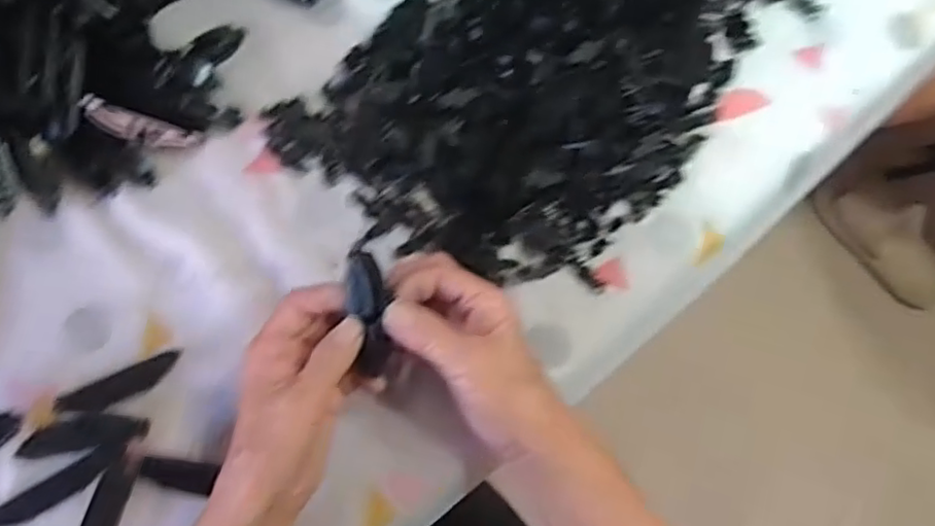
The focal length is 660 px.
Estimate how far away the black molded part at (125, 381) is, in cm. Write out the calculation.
Edge pixels: (55, 407), (181, 353)
Actual span ≈ 9.1 cm
Span in the image = √((181 - 55)² + (407 - 353)²) = 137 px
Depth = focal length · actual span / span in the image = 660 · 9.1 / 137 = 43.8 cm
